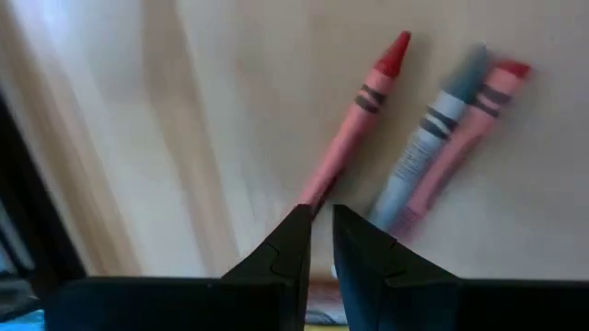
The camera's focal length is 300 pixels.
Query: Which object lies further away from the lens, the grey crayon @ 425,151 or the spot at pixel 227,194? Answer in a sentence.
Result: In terms of distance to the camera, between the grey crayon @ 425,151 and the spot at pixel 227,194 the larger belongs to the spot at pixel 227,194.
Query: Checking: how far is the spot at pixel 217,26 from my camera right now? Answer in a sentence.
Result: Along the camera's viewing axis, the spot at pixel 217,26 is 9.2 centimetres out.
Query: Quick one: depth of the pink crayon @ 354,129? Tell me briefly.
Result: The pink crayon @ 354,129 sits 8.9 centimetres from the camera.
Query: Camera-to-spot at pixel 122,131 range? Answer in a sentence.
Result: The photo places the spot at pixel 122,131 at a depth of 11.3 centimetres.
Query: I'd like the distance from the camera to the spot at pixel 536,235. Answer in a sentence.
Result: The z-distance from the camera to the spot at pixel 536,235 is 9.5 centimetres.
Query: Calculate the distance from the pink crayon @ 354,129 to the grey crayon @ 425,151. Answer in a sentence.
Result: The Euclidean distance from the pink crayon @ 354,129 to the grey crayon @ 425,151 measures 2.1 centimetres.
